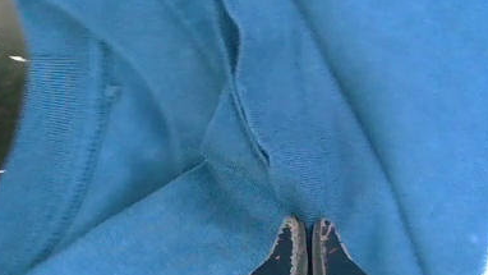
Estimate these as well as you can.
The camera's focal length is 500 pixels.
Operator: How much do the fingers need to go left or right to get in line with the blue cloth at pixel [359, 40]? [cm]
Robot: Right by 1.7 centimeters
